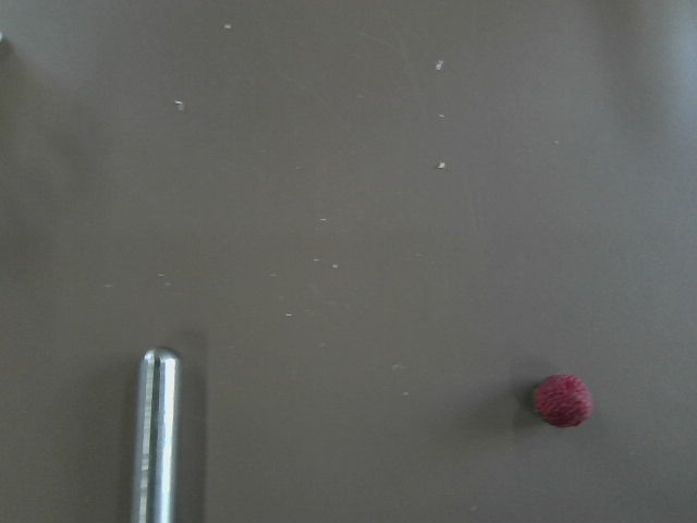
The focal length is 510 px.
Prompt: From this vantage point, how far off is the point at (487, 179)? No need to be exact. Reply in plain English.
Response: Approximately 34 cm.

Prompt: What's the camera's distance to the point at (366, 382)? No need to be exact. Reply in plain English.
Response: I'd say 31 cm.

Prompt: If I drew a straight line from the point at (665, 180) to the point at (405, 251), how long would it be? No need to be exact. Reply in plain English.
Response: Just about 19 cm.

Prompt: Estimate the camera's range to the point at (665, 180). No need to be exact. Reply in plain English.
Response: Roughly 34 cm from the viewpoint.

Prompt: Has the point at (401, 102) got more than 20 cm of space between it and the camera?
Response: yes

